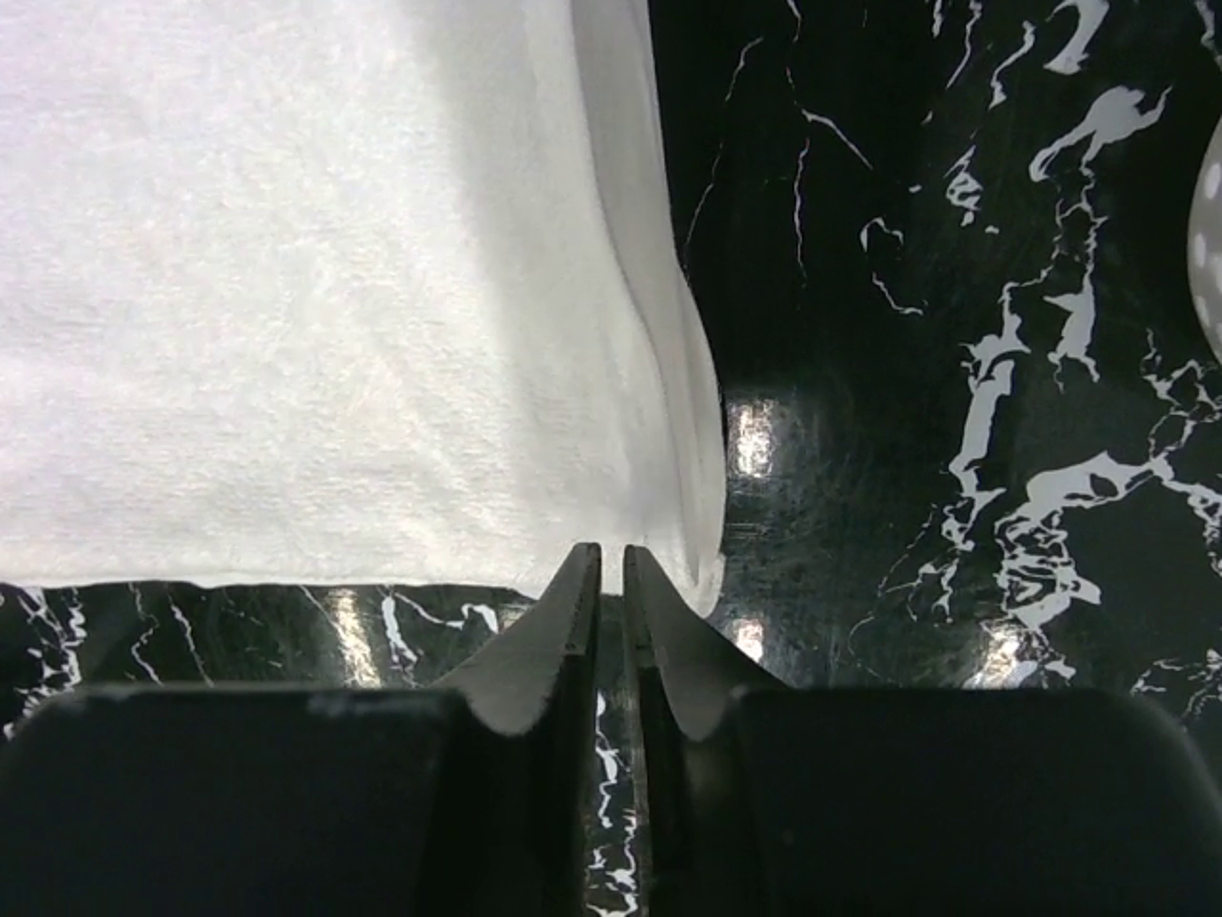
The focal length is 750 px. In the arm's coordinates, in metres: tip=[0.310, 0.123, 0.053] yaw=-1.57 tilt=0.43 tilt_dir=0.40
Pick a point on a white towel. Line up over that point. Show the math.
White towel: pixel (350, 319)
Going straight down, the gripper lands at: (636, 483)
Error right in the image ≈ -0.069 m
Error up in the image ≈ 0.036 m
Image right, in the arm's axes = (cos(yaw), sin(yaw)) = (cos(-1.57), sin(-1.57)) = (0.001, -1.000)
Image up, in the arm's axes = (-sin(yaw), cos(yaw)) = (1.000, 0.001)
Move = error right * image right + error up * image up = -0.069 * (0.001, -1.000) + 0.036 * (1.000, 0.001) = (0.036, 0.069) m
Goal = tip + move = (0.310, 0.123) + (0.036, 0.069) = (0.346, 0.192) m
Distance to move = sqrt(0.036^2 + 0.069^2) = 0.078 m
Lined up to begin with (within 0.02 m)? 0.078 >= 0.02, so no
